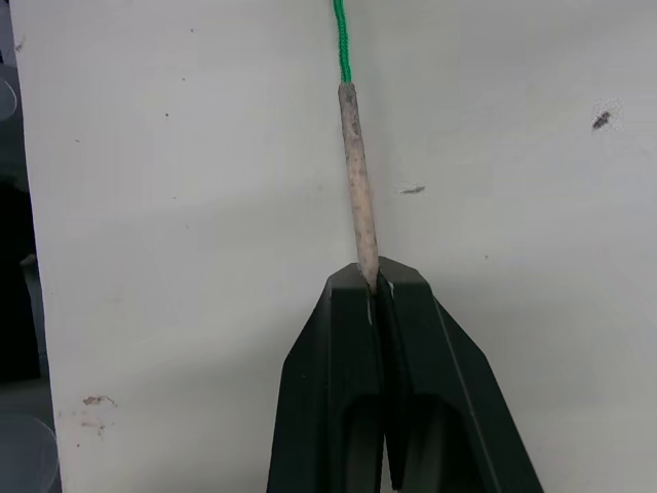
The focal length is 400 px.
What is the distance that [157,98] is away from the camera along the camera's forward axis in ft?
0.398

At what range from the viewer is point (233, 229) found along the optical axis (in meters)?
0.109

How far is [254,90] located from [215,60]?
18 millimetres

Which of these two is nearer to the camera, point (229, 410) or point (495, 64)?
point (229, 410)

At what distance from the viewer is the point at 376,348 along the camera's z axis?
0.065 meters

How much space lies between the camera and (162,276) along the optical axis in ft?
0.350

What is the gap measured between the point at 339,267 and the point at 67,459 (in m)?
0.080

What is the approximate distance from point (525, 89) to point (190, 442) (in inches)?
5.23

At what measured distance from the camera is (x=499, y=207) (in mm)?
108

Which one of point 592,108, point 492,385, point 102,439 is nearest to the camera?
point 492,385

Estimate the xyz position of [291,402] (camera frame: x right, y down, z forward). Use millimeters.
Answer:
(-6, 25, 62)

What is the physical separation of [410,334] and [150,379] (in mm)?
69

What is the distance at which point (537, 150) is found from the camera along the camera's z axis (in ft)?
0.371

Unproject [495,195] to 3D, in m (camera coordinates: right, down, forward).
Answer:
(0.046, -0.013, 0.109)

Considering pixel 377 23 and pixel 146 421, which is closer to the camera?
pixel 146 421

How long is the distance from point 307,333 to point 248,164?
5.8cm

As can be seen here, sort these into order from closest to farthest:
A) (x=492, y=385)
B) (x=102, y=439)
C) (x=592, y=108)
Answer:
(x=492, y=385), (x=102, y=439), (x=592, y=108)

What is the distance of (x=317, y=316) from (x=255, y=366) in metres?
0.032

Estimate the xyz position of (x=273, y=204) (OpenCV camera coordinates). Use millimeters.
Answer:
(-15, -10, 110)

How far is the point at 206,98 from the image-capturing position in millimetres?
121

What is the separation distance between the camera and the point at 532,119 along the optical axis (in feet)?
0.380

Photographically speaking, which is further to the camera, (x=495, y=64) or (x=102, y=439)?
(x=495, y=64)

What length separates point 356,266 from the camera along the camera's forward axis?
0.329ft
